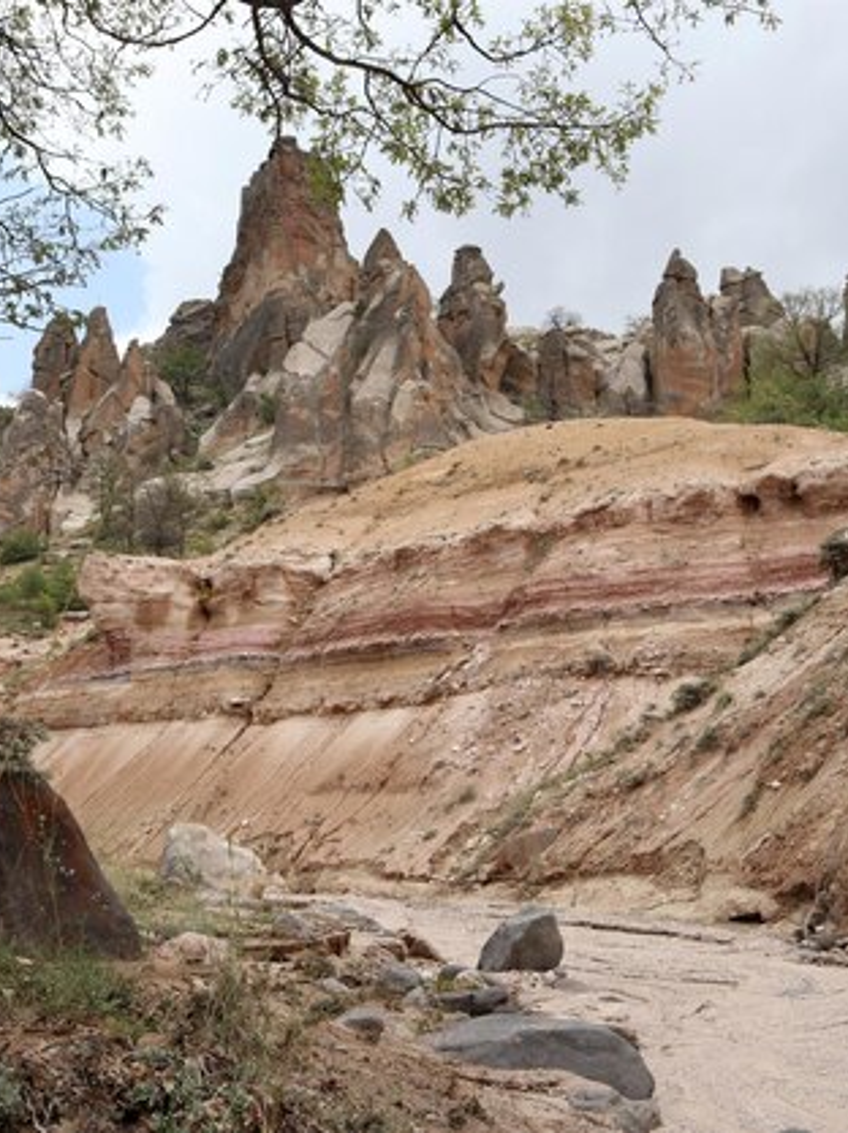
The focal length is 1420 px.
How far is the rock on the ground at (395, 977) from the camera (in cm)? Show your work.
Endpoints: (373, 978), (422, 980)
True size ~ 28.3 cm
Size in pixels = sqrt((422 - 373)**2 + (980 - 978)**2) = 49 px
Depth = focal length * true size / size in pixels = 1420 * 28.3 / 49 = 820.1 cm
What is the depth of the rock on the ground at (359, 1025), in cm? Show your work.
Endpoints: (338, 1024), (387, 1024)
True size ~ 21.8 cm
Size in pixels = 387 - 338 = 49 px
Depth = focal length * true size / size in pixels = 1420 * 21.8 / 49 = 631.8 cm
